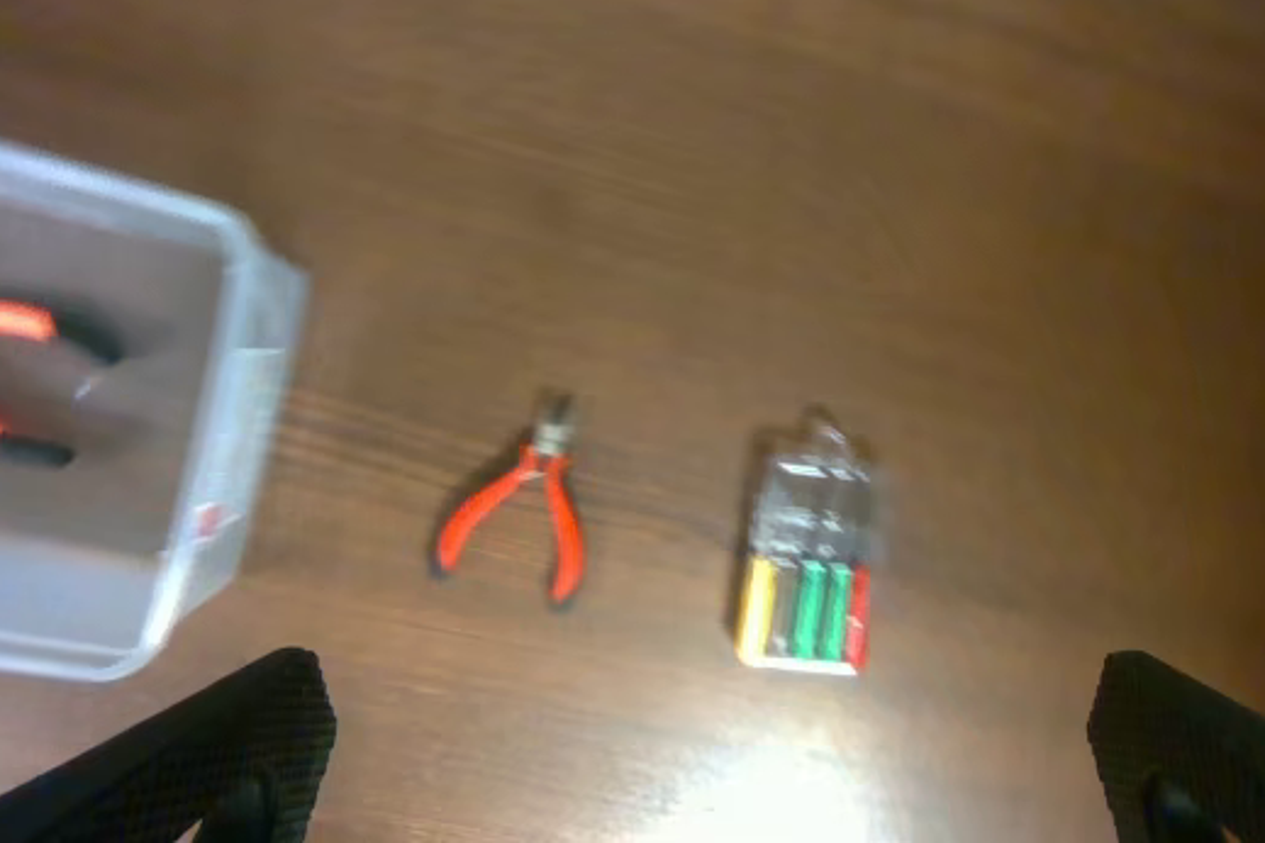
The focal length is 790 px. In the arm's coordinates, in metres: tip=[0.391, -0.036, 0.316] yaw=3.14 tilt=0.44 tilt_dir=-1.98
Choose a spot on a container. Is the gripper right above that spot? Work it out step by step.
Container: pixel (88, 549)
Where the gripper would land: (594, 453)
Gap right in the picture ≈ -0.242 m
Gap up in the picture ≈ -0.044 m
Picture right, in the arm's axes = (cos(yaw), sin(yaw)) = (cos(3.14), sin(3.14)) = (-1.000, 0.002)
Picture up, in the arm's axes = (-sin(yaw), cos(yaw)) = (-0.002, -1.000)
Move = gap right × picture right + gap up × picture up = -0.242 × (-1.000, 0.002) + (-0.044) × (-0.002, -1.000) = (0.242, 0.044) m
New position = tip + move = (0.391, -0.036) + (0.242, 0.044) = (0.633, 0.008) m
Length of the move = √(0.242² + 0.044²) = 0.246 m
Lined up (within 0.02 m)? 0.246 ≥ 0.02, so no
